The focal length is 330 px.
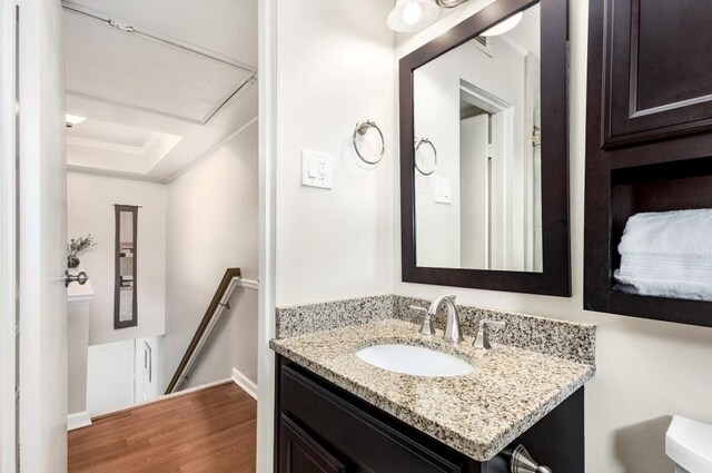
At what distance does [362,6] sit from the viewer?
1.30 metres

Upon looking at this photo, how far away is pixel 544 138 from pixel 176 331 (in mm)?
4438

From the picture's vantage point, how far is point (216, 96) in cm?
214

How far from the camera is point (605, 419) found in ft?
2.60

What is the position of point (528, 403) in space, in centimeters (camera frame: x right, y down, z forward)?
(32, 31, 62)

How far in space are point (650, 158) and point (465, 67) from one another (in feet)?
2.34

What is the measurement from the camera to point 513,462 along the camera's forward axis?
59 centimetres

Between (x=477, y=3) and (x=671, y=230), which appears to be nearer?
(x=671, y=230)

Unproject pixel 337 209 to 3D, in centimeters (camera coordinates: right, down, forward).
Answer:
(-7, -10, 122)

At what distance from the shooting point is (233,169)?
2.72 metres

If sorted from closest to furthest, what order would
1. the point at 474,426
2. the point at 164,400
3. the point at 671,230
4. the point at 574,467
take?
the point at 474,426 → the point at 671,230 → the point at 574,467 → the point at 164,400

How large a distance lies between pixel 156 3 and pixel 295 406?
1.63 m

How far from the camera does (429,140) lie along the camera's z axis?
1259 millimetres

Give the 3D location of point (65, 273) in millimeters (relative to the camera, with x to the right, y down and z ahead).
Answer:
(-1156, 146, 1308)

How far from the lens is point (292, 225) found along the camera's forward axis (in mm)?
1099

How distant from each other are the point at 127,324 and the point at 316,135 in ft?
14.8

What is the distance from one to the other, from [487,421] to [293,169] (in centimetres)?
88

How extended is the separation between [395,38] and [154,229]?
4378mm

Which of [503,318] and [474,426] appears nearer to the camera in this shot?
[474,426]

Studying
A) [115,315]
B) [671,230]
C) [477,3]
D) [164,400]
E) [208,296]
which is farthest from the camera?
[115,315]

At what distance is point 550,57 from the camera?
880mm

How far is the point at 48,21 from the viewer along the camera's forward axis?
3.07 ft

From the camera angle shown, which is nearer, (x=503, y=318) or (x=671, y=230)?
(x=671, y=230)
